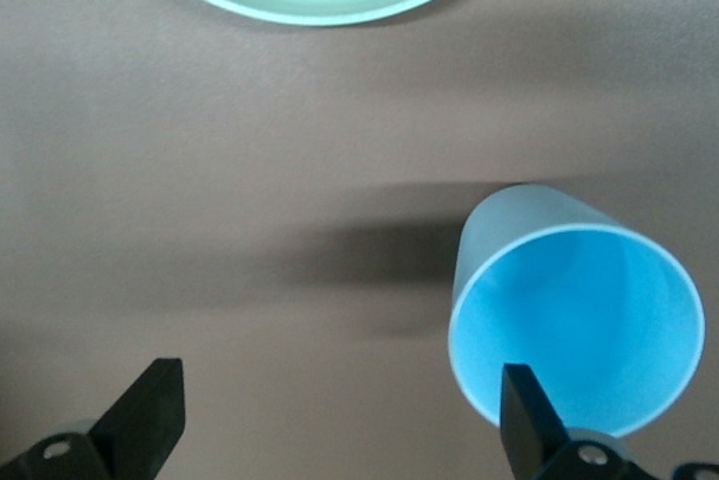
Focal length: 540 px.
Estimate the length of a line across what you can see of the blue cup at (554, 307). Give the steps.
Real span ≈ 7.6 cm
Edges: (453, 297), (704, 323)
Span in the image = √((704 - 453)² + (323 - 297)²) = 252 px
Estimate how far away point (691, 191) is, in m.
0.235
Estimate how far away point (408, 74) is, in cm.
22.7
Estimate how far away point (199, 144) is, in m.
0.240
